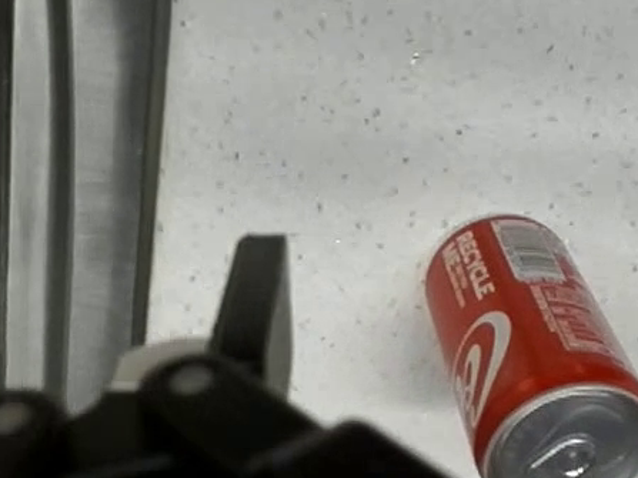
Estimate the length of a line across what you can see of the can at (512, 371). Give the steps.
Physical size ~ 5.3 cm
Endpoints: (456, 389), (617, 339)
Apparent size = sqrt((617 - 456)**2 + (389 - 339)**2) = 169 px
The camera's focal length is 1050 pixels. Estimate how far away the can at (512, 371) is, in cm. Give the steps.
Depth = focal length * physical size / apparent size = 1050 * 5.3 / 169 = 32.9 cm
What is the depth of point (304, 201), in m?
0.377
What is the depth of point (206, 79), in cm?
35.1
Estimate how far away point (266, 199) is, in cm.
37.4
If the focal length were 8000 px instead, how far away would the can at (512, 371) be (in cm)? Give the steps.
Depth = focal length * physical size / apparent size = 8000 * 5.3 / 169 = 250.9 cm
